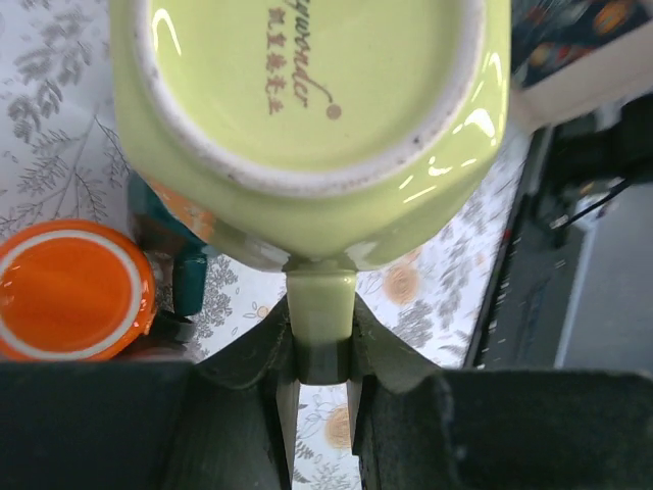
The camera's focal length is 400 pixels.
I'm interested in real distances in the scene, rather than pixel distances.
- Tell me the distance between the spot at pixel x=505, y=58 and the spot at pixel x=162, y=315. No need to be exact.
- 23 cm
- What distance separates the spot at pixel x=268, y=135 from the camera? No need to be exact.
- 8 cm
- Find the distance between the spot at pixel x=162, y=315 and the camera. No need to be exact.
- 25 cm
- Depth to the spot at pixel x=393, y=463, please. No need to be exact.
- 6 cm
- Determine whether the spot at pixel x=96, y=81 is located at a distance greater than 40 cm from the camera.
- no
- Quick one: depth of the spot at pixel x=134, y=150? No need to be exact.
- 8 cm
